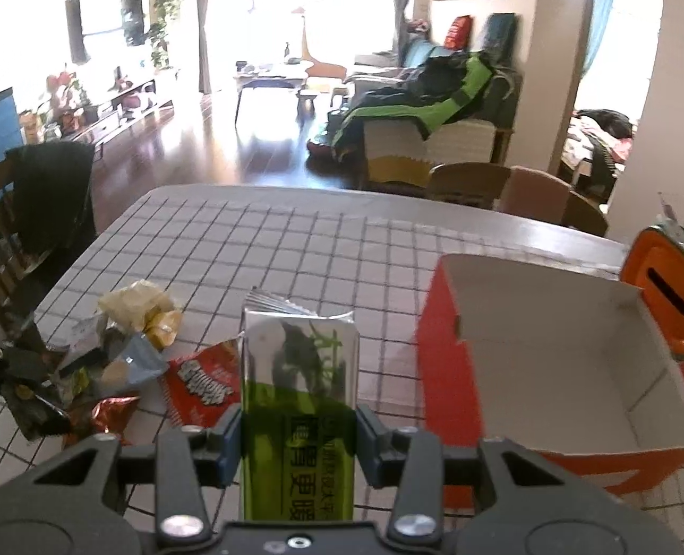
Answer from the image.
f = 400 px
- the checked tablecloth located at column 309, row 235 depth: 0.59 m
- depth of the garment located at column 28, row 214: 0.89 m
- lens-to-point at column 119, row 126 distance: 2.88 m
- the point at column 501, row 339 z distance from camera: 0.44 m
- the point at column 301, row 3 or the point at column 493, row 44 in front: The point at column 493, row 44
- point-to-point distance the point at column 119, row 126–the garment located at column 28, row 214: 2.50 m
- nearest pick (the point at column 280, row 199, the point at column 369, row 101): The point at column 280, row 199
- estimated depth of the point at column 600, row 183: 2.90 m
